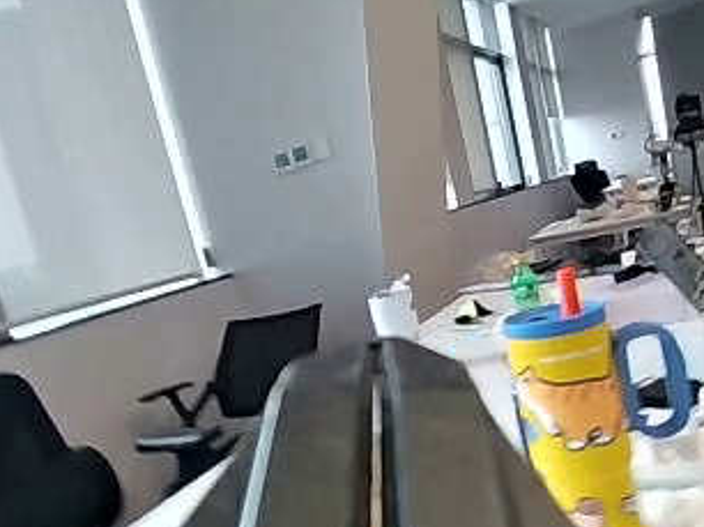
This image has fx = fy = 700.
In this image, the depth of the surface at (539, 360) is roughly 536 millimeters.
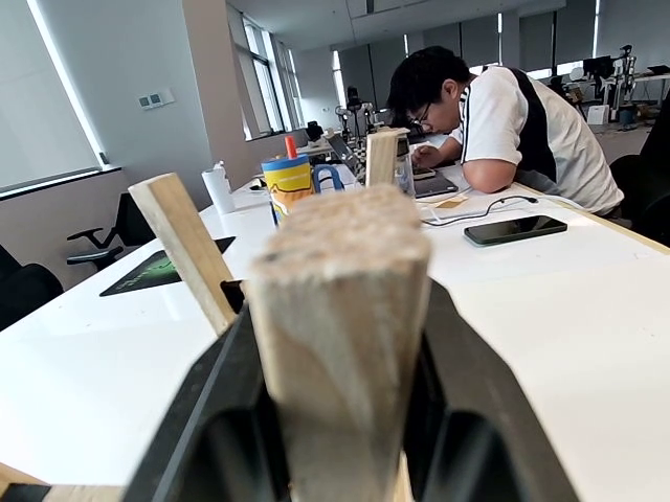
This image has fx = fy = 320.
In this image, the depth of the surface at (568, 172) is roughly 898 millimeters.
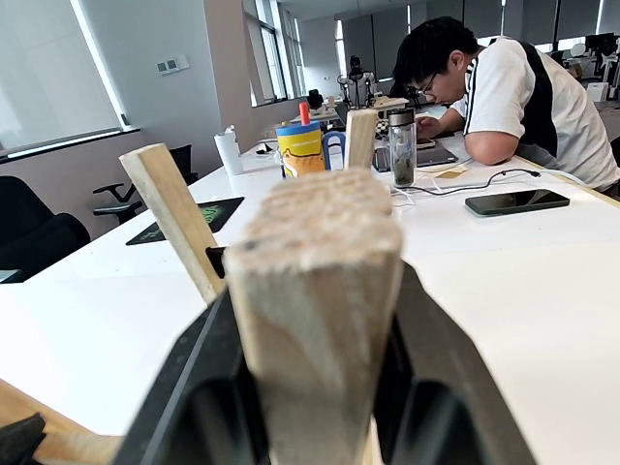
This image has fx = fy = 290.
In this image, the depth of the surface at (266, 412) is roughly 66 millimeters.
